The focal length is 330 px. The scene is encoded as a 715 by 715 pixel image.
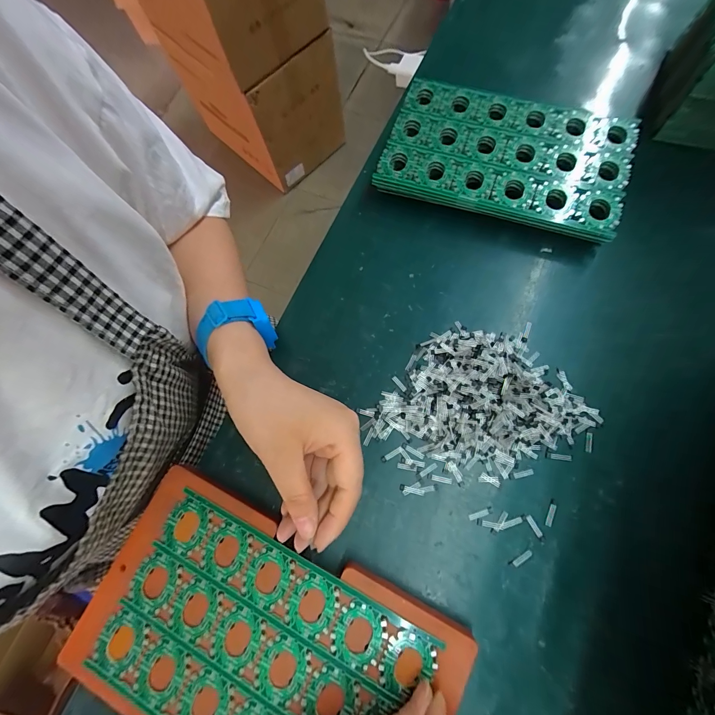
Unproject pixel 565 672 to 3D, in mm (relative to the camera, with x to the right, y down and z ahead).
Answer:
(132, 199, 207)

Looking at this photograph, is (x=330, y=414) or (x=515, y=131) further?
(x=515, y=131)

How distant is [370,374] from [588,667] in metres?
0.235

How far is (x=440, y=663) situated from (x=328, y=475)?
0.132 metres

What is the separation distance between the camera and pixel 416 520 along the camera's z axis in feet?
0.782

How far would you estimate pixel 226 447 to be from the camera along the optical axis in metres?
0.260

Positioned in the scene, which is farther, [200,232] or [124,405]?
[200,232]

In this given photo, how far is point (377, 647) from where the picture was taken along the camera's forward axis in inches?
8.08

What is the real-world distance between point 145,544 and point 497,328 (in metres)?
0.311

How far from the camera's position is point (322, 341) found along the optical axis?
0.280 metres

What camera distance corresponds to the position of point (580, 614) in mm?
215

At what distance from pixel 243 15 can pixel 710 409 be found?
1102 millimetres

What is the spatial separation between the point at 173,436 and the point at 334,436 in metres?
0.125

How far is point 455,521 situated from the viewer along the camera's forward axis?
236mm

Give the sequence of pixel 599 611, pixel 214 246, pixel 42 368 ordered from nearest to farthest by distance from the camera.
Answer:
pixel 42 368 < pixel 599 611 < pixel 214 246

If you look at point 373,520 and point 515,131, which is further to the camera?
point 515,131

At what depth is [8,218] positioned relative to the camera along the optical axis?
13.9 cm

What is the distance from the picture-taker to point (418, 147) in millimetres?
296

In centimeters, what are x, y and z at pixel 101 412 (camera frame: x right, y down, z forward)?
(-14.6, 3.1, 18.7)

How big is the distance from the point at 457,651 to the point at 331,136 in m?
1.303

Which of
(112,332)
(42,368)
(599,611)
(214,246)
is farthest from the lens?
(214,246)

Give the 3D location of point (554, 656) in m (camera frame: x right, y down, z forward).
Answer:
(0.126, 0.192, 0.210)

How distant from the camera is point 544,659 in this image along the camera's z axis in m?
0.209
